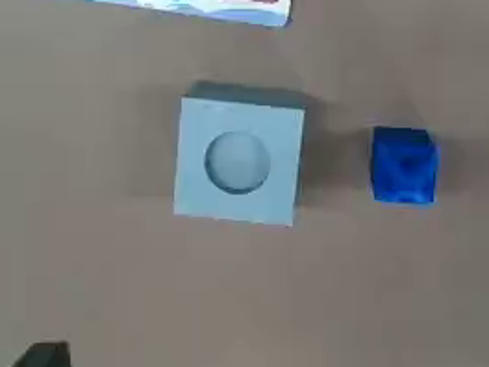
In a per-half count of items, which half's total, left or right, does the blue toy add to?
Right
Which edge should a side-to-side scan start from, left or right, if the blue toy is meant to come ahead of the grey block seen at [239, 160]?
Right
